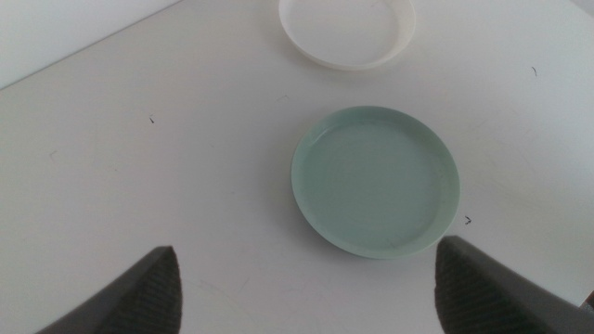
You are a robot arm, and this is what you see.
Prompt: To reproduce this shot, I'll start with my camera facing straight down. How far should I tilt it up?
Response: about 30°

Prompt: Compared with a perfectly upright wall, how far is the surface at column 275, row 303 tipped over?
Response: about 90°

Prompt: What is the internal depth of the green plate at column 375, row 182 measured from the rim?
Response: about 2cm

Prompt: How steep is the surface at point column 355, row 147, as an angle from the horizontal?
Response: about 13°

